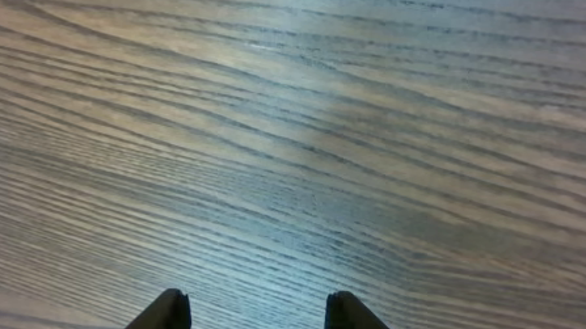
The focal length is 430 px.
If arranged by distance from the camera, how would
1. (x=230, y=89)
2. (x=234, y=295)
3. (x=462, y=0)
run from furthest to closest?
(x=234, y=295)
(x=230, y=89)
(x=462, y=0)

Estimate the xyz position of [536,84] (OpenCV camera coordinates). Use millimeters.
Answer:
(92, -30, 168)

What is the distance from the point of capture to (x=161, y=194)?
203 millimetres

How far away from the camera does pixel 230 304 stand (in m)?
0.21

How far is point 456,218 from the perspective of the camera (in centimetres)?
18.7

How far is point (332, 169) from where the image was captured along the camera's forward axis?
0.617ft

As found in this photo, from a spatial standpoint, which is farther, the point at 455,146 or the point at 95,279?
the point at 95,279

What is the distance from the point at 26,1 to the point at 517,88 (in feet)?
0.70

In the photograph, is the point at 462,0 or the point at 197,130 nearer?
the point at 462,0

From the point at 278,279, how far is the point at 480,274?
0.09 meters

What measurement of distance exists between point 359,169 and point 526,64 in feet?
0.24

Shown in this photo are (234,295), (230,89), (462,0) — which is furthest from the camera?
(234,295)

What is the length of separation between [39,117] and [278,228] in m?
0.13

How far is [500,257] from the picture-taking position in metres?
0.19

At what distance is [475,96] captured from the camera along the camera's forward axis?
0.565 ft

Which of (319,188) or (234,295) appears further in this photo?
(234,295)

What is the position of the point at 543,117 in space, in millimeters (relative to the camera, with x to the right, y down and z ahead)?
(96, -18, 171)

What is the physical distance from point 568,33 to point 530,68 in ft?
0.06

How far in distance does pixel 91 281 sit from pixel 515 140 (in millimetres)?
216

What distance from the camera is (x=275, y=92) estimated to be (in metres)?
0.18

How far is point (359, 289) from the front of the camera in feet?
0.66

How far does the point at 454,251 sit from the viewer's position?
191mm

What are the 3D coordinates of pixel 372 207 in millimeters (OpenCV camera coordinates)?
(34, 19, 190)
